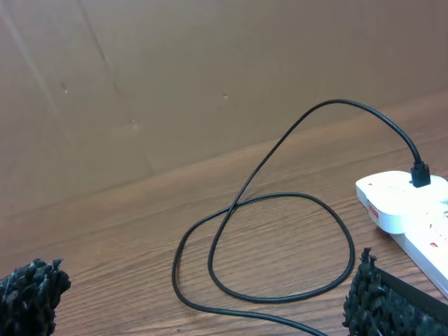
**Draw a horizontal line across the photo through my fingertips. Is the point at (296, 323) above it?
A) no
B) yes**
A)

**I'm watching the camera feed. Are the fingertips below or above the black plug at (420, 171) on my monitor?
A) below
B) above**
A)

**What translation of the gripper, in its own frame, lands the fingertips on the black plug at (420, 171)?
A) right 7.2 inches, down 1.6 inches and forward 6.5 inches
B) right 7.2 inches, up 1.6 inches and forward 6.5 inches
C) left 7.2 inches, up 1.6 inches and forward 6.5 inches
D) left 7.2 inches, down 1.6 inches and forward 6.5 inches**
A)

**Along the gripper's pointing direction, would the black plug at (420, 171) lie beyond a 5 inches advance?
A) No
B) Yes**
B)

